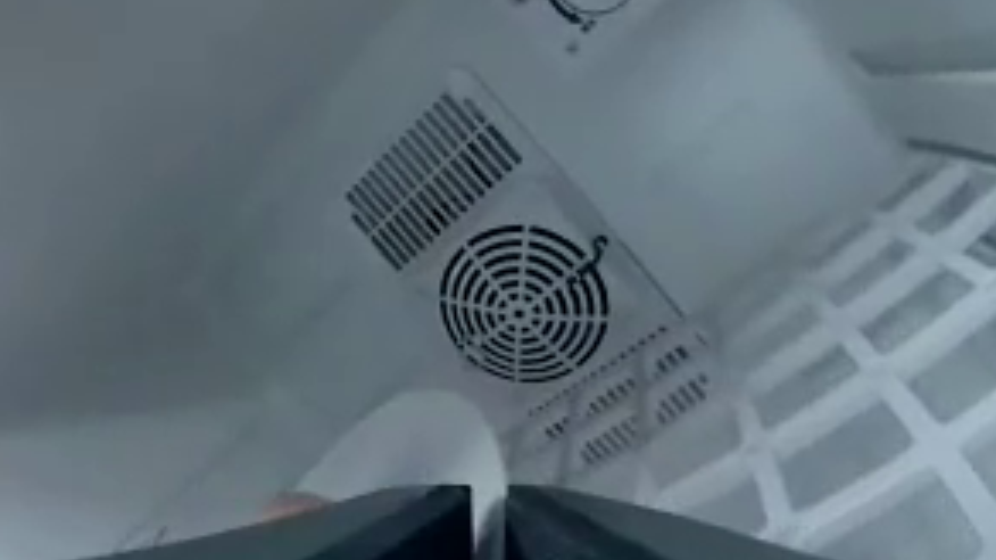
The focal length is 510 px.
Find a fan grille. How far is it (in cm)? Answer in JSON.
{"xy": [516, 295], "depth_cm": 24.5}
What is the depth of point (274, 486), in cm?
27.3
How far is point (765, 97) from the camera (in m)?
0.20
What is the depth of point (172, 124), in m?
0.16
